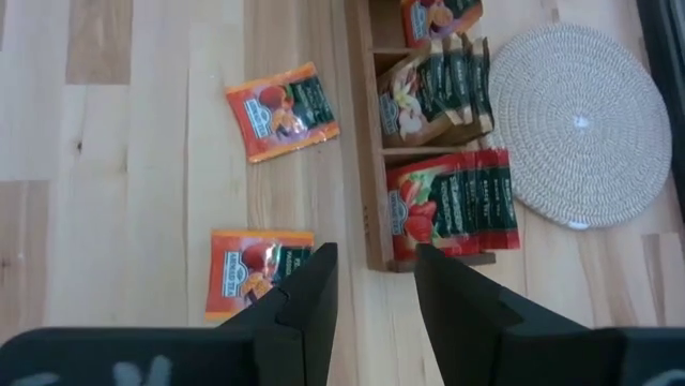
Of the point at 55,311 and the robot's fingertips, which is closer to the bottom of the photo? The point at 55,311
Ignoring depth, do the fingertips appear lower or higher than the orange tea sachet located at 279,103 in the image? Lower
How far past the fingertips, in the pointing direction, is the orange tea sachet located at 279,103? 0.191 meters
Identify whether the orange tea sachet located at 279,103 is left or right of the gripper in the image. Left
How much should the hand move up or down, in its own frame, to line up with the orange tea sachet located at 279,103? 0.027 meters up
